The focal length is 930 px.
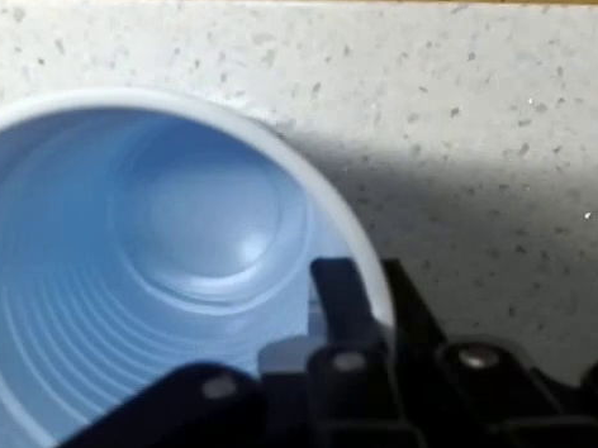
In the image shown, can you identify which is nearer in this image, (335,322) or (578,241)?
(335,322)

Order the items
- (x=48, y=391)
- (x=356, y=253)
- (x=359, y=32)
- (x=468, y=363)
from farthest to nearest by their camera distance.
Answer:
(x=359, y=32), (x=48, y=391), (x=356, y=253), (x=468, y=363)

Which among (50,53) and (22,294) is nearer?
(22,294)

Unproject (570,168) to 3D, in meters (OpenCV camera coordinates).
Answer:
(0.069, -0.014, 0.250)

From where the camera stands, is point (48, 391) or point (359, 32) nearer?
point (48, 391)

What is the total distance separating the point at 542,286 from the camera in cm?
25.7

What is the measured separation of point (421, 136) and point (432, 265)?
0.116ft

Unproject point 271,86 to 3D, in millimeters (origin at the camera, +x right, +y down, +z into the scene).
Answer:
(-8, -36, 247)

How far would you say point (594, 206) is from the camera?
0.826ft

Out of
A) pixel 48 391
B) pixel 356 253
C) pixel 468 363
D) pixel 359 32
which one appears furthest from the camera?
pixel 359 32

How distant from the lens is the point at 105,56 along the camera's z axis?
0.815 feet

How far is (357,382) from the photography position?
0.13m

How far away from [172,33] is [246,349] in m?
0.09

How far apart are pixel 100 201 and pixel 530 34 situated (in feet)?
0.38

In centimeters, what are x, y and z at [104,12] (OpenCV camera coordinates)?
(-5.2, -5.7, 24.5)

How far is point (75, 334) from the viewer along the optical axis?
0.22m

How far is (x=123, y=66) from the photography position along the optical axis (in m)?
0.25

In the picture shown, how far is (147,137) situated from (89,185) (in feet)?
0.07

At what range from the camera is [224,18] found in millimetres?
244

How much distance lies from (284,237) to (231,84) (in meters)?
0.04

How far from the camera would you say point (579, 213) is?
0.827 ft

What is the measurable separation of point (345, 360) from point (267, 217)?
0.12m

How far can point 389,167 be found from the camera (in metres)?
0.25
